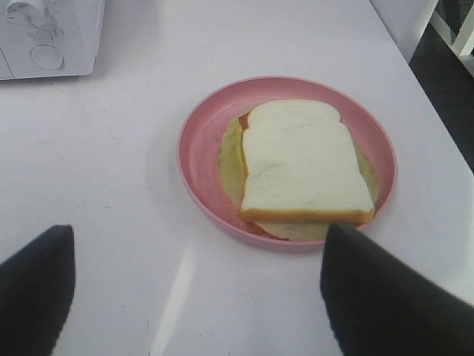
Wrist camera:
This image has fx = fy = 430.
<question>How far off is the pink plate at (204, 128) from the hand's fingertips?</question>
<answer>Roughly 34.4 centimetres</answer>
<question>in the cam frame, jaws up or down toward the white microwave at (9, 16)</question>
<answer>Up</answer>
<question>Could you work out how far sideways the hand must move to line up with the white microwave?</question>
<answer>Left: 18.1 centimetres</answer>
